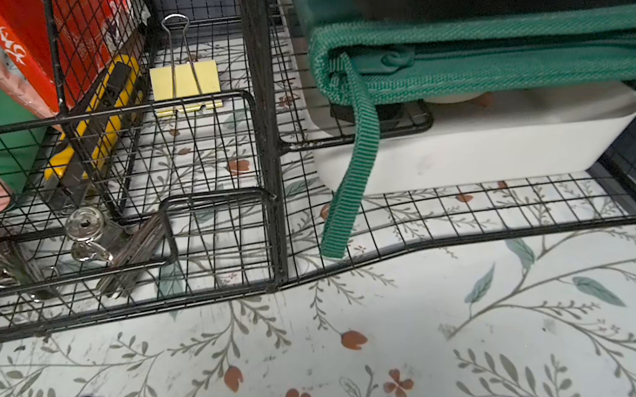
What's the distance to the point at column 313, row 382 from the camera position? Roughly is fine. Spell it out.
nineteen centimetres

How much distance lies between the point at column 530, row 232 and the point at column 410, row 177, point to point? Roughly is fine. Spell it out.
eight centimetres

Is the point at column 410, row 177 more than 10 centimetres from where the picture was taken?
yes

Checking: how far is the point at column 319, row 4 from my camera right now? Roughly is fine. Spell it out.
seventeen centimetres

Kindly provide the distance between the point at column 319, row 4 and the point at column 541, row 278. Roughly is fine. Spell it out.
seventeen centimetres

